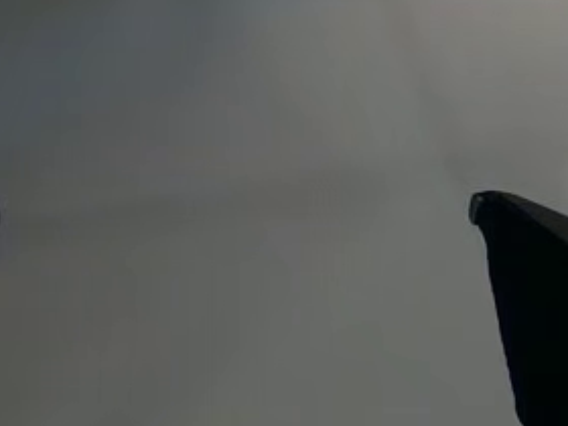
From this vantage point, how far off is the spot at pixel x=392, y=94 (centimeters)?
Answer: 89.0cm
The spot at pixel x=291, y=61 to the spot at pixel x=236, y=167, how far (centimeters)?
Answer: 13.9cm
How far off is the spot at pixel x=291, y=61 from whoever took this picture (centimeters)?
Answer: 88.3cm
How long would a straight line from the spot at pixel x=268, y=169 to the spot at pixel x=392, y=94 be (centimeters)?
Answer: 16.3cm
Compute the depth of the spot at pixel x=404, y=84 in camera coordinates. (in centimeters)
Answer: 89.8cm
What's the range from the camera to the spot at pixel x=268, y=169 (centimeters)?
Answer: 83.5cm
